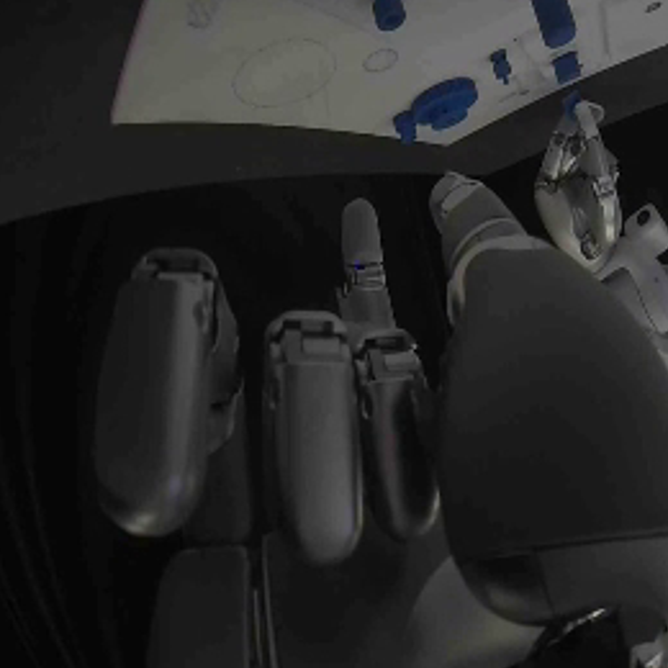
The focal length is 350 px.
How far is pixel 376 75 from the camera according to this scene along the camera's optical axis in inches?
9.67

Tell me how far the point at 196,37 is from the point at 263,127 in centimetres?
13.2

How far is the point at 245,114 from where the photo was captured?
0.813ft

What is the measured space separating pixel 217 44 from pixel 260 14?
0.097 ft

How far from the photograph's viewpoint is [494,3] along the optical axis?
15.4 cm

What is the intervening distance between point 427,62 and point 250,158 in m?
0.190

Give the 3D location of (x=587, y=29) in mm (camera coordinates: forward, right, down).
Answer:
(195, 205, -214)

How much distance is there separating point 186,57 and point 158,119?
5.9 centimetres

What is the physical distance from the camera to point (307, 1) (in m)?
0.132

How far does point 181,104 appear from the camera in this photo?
0.206 m

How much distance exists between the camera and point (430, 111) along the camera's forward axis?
30.3cm

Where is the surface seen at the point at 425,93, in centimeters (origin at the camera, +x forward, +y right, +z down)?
(29.1, 7.9, -18.4)

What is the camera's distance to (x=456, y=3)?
0.505 feet

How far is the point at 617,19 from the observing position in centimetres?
17.3

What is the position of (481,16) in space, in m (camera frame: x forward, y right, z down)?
(0.171, 0.086, -0.166)

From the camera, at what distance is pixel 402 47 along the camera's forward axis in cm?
21.1

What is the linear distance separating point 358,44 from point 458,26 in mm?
70

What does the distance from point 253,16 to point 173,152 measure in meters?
0.142
